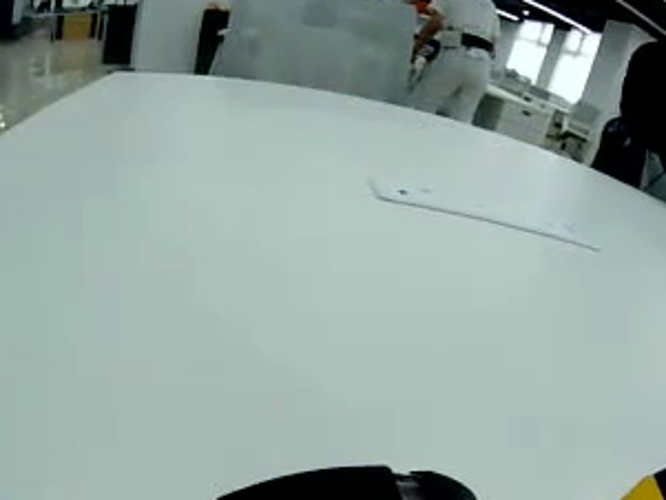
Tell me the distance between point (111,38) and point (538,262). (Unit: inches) 211.3
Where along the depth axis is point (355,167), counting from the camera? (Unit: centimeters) 53.1
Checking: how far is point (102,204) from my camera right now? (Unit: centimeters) 33.9
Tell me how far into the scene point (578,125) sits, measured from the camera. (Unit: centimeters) 463.3
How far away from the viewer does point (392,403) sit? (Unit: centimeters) 21.6
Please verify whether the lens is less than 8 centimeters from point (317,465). no
